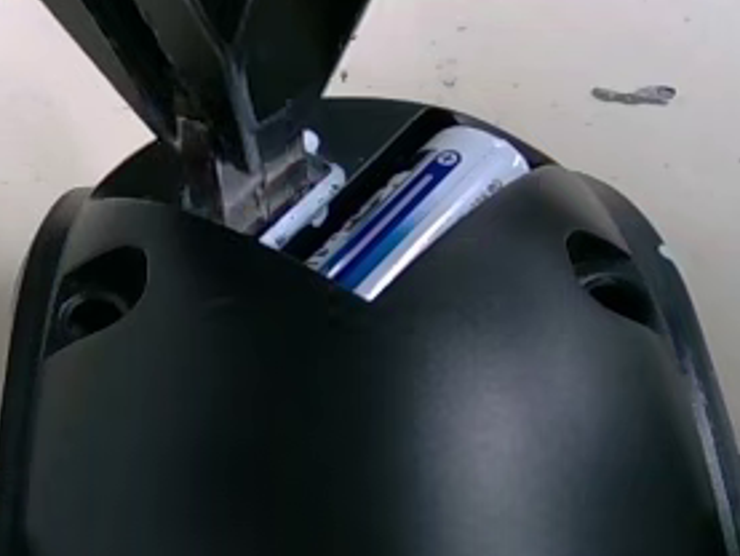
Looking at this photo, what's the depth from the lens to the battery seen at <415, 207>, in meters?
Roughly 0.093 meters.
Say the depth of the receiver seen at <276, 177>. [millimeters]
It's about 96 millimeters away.
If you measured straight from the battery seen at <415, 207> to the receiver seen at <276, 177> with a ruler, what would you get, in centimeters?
Roughly 1.3 centimeters.
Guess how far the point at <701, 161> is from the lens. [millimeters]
128 millimeters or so.
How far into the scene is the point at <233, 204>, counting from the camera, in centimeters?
I'd say 9.5 centimeters.
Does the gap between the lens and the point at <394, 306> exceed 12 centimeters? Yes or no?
no
